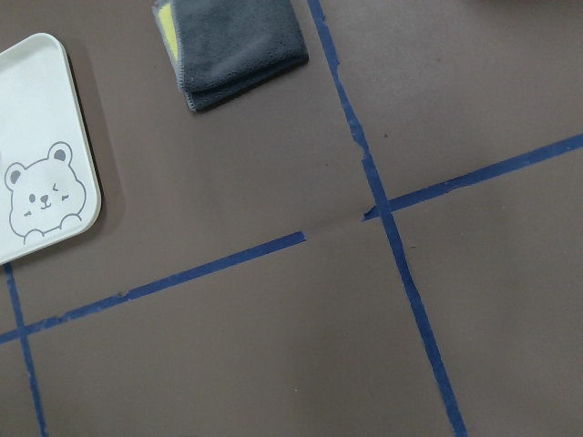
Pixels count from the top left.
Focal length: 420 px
In camera coordinates, point 268,221 has a depth of 37.9 cm.
The Euclidean distance from point 268,221 to point 66,219 measures 21.9 cm.
Looking through the camera, point 283,319 is about 37.0 cm away.
Of the two, point 562,238 and point 66,219, the one nearest the camera is point 562,238.
